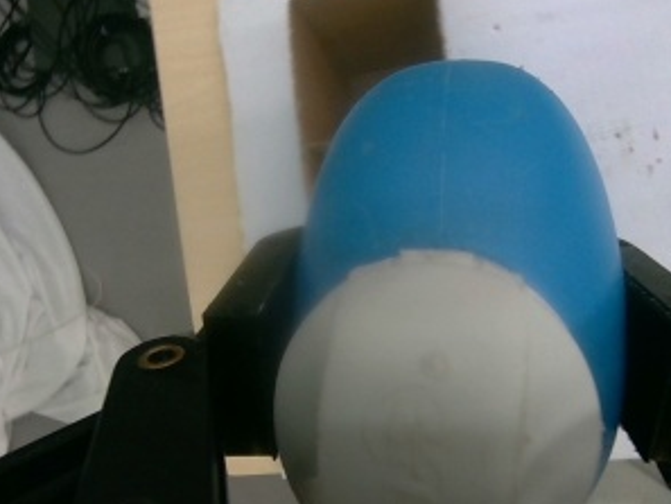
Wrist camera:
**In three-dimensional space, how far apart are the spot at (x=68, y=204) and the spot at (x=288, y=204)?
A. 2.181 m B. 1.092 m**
B

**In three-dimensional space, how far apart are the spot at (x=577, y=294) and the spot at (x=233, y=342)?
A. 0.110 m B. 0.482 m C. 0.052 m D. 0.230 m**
C

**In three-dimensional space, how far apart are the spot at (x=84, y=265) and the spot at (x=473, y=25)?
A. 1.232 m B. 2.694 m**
A

